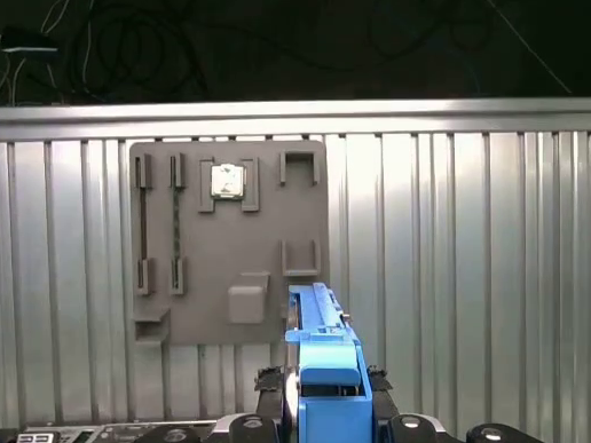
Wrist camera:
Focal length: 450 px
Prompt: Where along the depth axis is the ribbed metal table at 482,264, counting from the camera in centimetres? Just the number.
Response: 50

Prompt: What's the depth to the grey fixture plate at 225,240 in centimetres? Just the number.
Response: 48

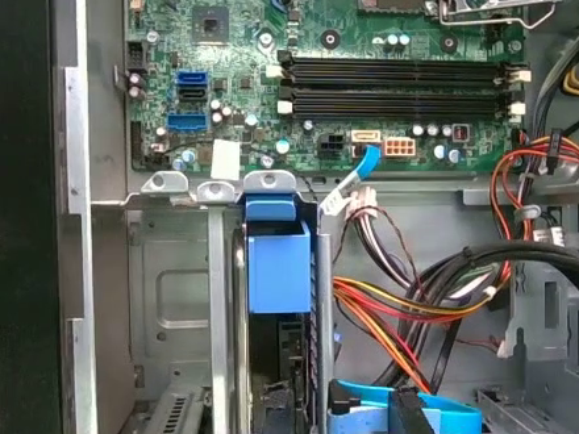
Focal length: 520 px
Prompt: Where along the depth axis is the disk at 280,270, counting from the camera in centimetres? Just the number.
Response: 18

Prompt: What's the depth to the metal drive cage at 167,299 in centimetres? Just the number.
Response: 33

